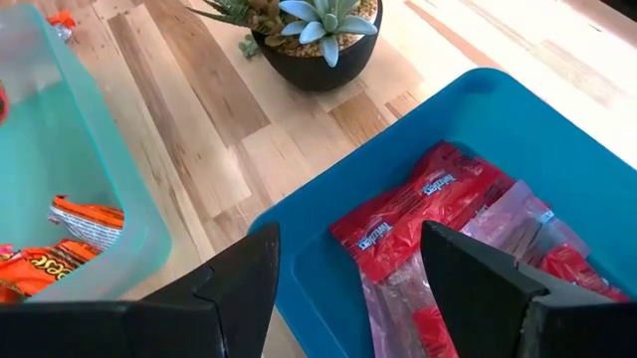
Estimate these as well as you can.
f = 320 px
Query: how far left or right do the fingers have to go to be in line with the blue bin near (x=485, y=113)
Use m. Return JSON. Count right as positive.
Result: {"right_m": 0.096}
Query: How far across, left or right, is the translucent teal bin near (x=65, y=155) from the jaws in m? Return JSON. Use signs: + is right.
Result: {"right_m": -0.239}
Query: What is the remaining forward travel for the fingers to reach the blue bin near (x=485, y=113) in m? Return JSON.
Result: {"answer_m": 0.121}
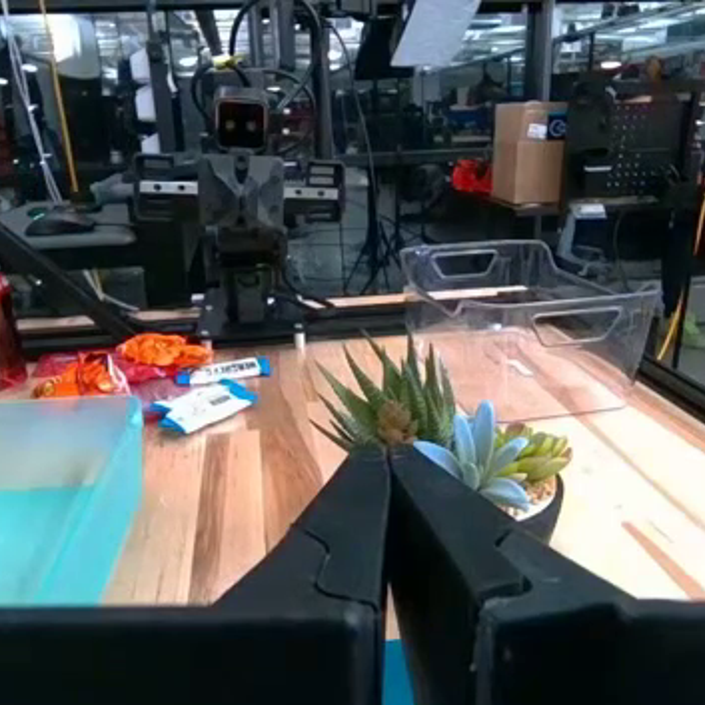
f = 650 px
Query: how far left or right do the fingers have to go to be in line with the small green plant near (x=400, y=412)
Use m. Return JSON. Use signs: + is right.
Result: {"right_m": 0.025}
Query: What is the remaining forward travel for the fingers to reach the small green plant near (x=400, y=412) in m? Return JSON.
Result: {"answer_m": 0.210}
